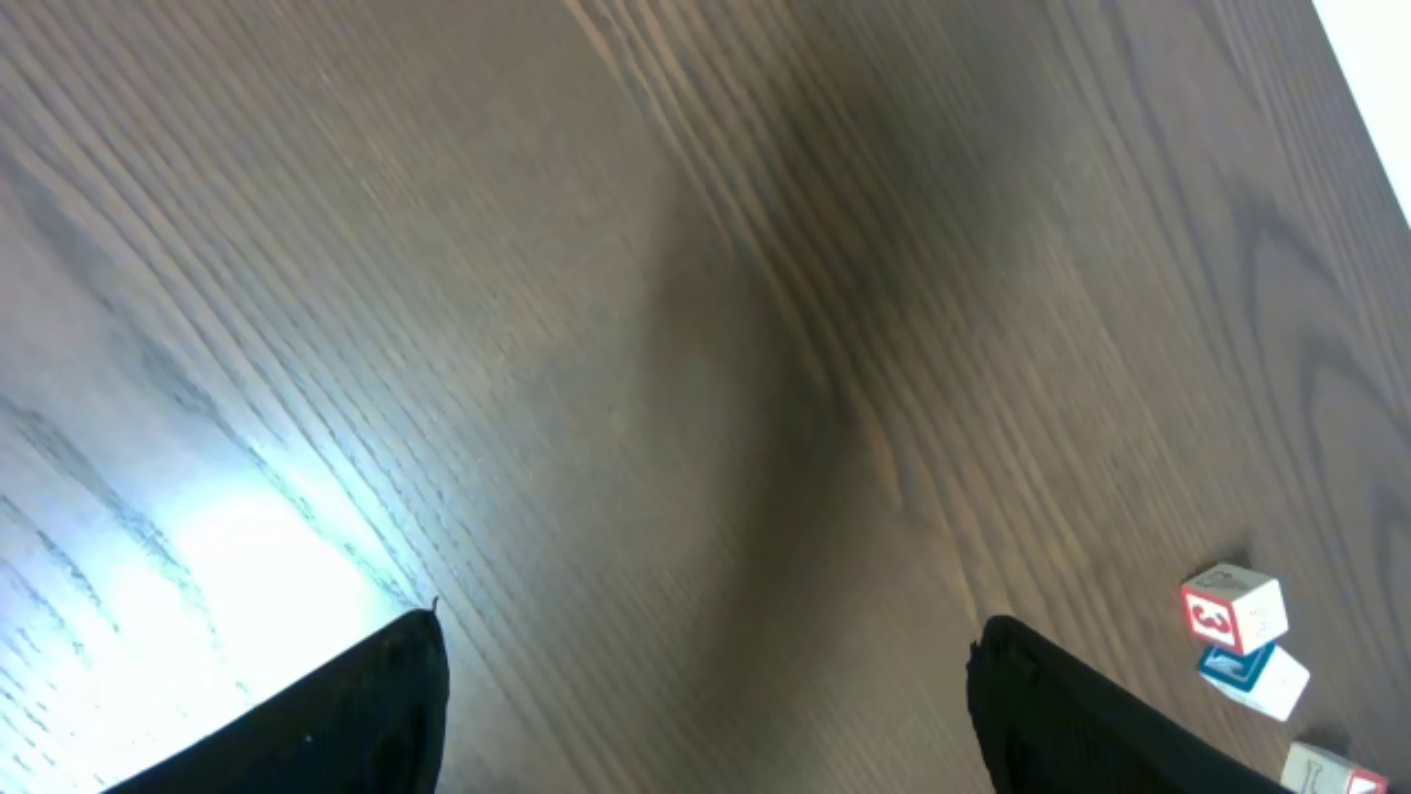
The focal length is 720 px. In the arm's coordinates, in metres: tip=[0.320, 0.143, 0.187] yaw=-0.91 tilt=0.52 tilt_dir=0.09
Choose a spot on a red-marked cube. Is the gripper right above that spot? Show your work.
Red-marked cube: at (1231, 607)
Spot straight below the gripper: (560, 468)
Error right in the picture ≈ 0.321 m
Error up in the picture ≈ -0.074 m
Picture right, in the arm's axes = (cos(yaw), sin(yaw)) = (cos(-0.91), sin(-0.91)) = (0.614, -0.790)
Picture up, in the arm's axes = (-sin(yaw), cos(yaw)) = (0.790, 0.614)
Move = error right × picture right + error up × picture up = 0.321 × (0.614, -0.790) + (-0.074) × (0.790, 0.614) = (0.139, -0.299) m
New position = tip + move = (0.320, 0.143) + (0.139, -0.299) = (0.459, -0.156) m
Length of the move = √(0.139² + (-0.299)²) = 0.330 m
Lined up (within 0.02 m)? 0.330 ≥ 0.02, so no
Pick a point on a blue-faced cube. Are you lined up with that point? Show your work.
Blue-faced cube: at (1264, 678)
Spot straight below the gripper: (560, 468)
Error right in the picture ≈ 0.342 m
Error up in the picture ≈ -0.110 m
Picture right, in the arm's axes = (cos(yaw), sin(yaw)) = (cos(-0.91), sin(-0.91)) = (0.614, -0.790)
Picture up, in the arm's axes = (-sin(yaw), cos(yaw)) = (0.790, 0.614)
Move = error right × picture right + error up × picture up = 0.342 × (0.614, -0.790) + (-0.110) × (0.790, 0.614) = (0.123, -0.338) m
New position = tip + move = (0.320, 0.143) + (0.123, -0.338) = (0.443, -0.195) m
Length of the move = √(0.123² + (-0.338)²) = 0.360 m
Lined up (within 0.02 m)? 0.360 ≥ 0.02, so no
